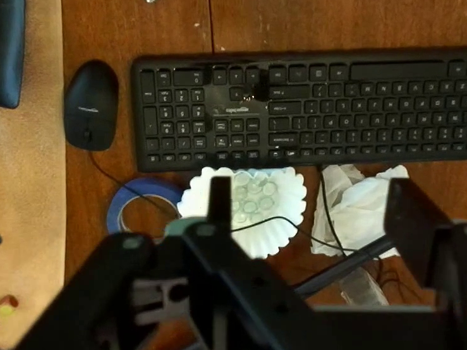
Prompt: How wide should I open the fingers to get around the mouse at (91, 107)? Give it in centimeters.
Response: Approx. 6 cm.

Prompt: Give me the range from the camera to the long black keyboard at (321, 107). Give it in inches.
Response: Approx. 22 in.

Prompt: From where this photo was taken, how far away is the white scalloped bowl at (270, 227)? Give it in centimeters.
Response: Approx. 57 cm.

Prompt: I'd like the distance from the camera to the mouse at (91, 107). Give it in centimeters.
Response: Approx. 53 cm.

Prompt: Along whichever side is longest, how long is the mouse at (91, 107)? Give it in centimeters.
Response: Approx. 11 cm.

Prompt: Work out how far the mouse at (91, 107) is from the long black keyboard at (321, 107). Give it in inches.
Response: Approx. 11 in.

